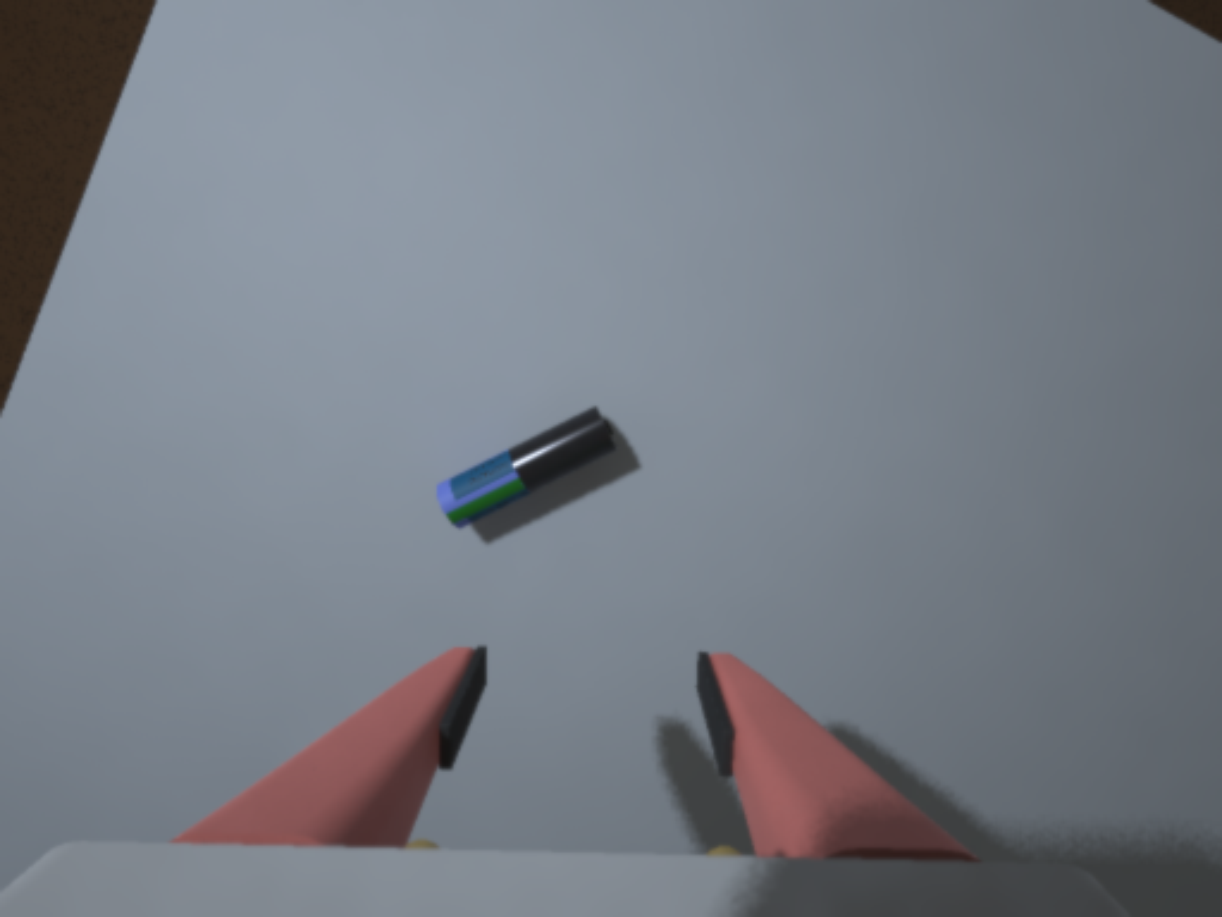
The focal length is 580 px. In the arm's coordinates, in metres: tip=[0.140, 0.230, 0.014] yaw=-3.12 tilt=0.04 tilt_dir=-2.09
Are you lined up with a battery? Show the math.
Battery: pixel (526, 469)
Going straight down, the gripper lands at: (594, 561)
Error right in the picture ≈ -0.025 m
Error up in the picture ≈ 0.038 m
Picture right, in the arm's axes = (cos(yaw), sin(yaw)) = (cos(-3.12), sin(-3.12)) = (-1.000, -0.022)
Picture up, in the arm's axes = (-sin(yaw), cos(yaw)) = (0.022, -1.000)
Move = error right · picture right + error up · picture up = -0.025 · (-1.000, -0.022) + 0.038 · (0.022, -1.000) = (0.026, -0.037) m
Goal = tip + move = (0.140, 0.230) + (0.026, -0.037) = (0.166, 0.193) m
Length of the move = √(0.026² + (-0.037)²) = 0.045 m
Lined up (within 0.02 m)? 0.045 ≥ 0.02, so no
